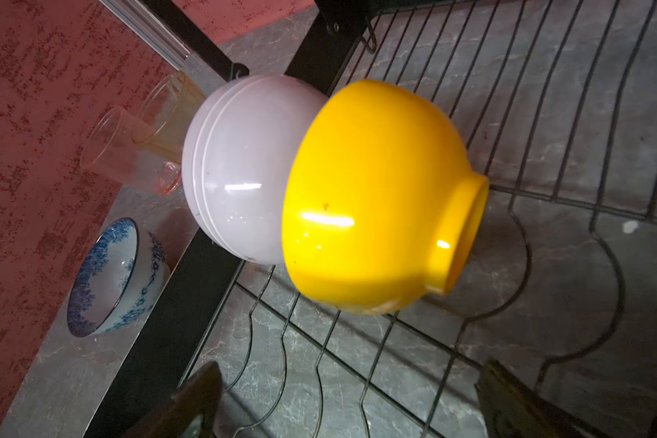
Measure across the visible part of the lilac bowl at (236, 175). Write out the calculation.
Physical size: about 9.2 cm
Opposite edges: (222, 246), (268, 74)
Apparent size = sqrt((268 - 222)^2 + (246 - 74)^2) = 178 px
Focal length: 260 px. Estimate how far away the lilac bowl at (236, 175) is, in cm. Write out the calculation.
Depth = focal length * physical size / apparent size = 260 * 9.2 / 178 = 13.4 cm
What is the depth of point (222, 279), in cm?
21.6
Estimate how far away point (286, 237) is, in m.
0.104
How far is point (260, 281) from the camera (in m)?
0.245
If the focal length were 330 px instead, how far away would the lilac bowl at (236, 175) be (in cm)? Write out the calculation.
Depth = focal length * physical size / apparent size = 330 * 9.2 / 178 = 17.1 cm
